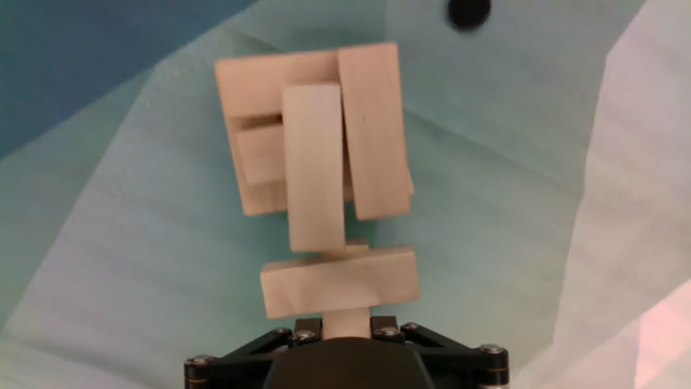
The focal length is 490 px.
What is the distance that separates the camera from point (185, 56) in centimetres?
25.3

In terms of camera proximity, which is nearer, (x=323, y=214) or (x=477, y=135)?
(x=323, y=214)

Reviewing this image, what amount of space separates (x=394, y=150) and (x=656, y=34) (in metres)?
0.171

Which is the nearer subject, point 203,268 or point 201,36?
point 201,36

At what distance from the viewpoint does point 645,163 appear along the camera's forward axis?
285 mm

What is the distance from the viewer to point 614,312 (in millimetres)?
310

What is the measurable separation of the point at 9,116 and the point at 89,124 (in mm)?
41

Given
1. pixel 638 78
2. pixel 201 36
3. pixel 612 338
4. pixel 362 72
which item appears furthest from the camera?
pixel 612 338

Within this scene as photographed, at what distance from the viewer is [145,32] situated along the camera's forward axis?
249 mm

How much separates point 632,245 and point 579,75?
0.111 meters

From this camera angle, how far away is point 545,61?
0.873 feet

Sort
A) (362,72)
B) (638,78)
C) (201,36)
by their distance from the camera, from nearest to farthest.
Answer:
(362,72) → (201,36) → (638,78)

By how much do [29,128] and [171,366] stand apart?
0.515 feet

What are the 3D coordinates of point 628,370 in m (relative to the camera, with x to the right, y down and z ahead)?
(0.184, 0.111, 0.322)

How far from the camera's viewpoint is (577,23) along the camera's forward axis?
0.859ft

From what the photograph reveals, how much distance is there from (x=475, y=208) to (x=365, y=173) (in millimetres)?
98

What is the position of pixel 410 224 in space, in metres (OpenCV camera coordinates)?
(0.036, 0.013, 0.286)

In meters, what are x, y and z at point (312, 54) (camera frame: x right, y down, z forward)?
(-0.016, -0.063, 0.209)

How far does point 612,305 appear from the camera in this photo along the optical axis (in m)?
0.309

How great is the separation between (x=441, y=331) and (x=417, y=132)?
0.412ft

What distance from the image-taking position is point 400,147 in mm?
214

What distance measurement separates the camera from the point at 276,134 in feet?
0.722

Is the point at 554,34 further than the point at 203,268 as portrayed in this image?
No
